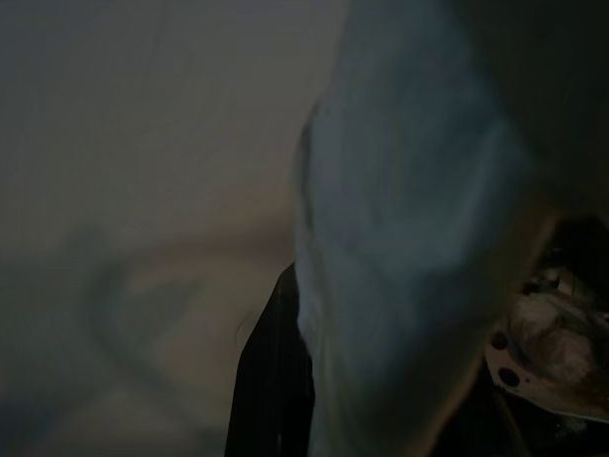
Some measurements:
Depth reading at pixel (x=273, y=373) in mm? No need to be exact. Leave out the unit.
69
How far does pixel (x=260, y=335) lie from the point of view of this shot in mm? No need to be exact. Leave out the unit.
73
What depth does the camera see pixel (x=293, y=355) at in mm? No need to be exact. Leave out the unit.
72
How far from the camera would you say pixel (x=505, y=178) is in mm? No need to be exact. Leave out the unit.
88
